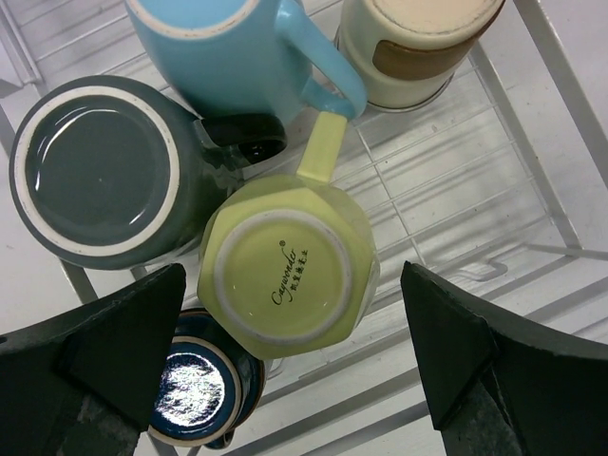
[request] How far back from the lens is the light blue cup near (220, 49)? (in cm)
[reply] 13.9 cm
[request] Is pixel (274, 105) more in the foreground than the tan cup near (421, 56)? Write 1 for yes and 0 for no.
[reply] 0
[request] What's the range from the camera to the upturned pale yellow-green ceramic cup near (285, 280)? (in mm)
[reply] 129 mm
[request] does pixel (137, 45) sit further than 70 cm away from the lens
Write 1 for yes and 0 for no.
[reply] 0
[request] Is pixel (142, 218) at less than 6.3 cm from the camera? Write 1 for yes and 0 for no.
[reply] 0
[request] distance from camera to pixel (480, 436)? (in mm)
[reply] 87 mm
